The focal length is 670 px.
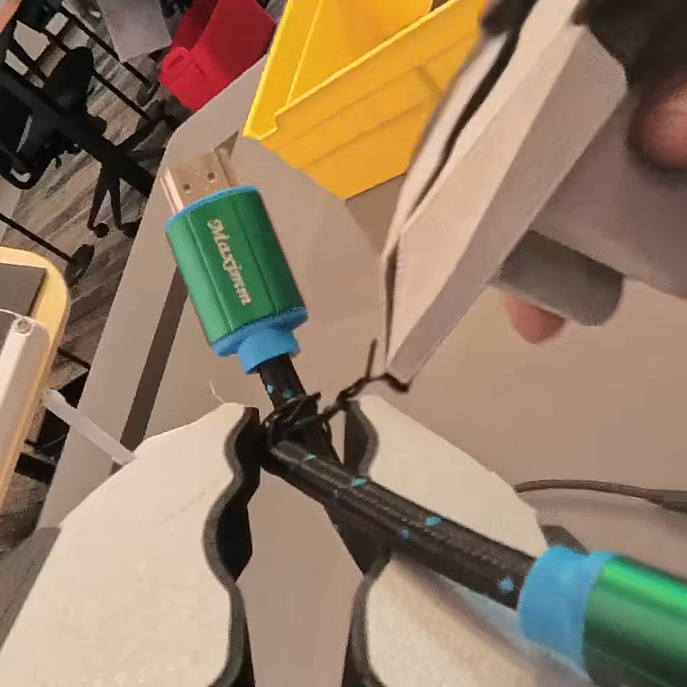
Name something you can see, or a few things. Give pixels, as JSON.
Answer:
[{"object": "thin black twist tie", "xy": [352, 385]}, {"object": "thin black cord", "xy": [658, 497]}, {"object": "bundled HDMI cable", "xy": [400, 514]}]

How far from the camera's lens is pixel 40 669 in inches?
2.57

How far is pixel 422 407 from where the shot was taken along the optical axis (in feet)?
1.363

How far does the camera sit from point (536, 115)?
0.415 feet

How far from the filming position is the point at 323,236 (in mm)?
594

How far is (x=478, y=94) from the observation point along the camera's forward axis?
168mm

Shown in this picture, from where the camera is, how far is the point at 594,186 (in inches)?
5.47

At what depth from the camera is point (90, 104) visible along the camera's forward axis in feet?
15.518

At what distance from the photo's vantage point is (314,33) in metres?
0.615
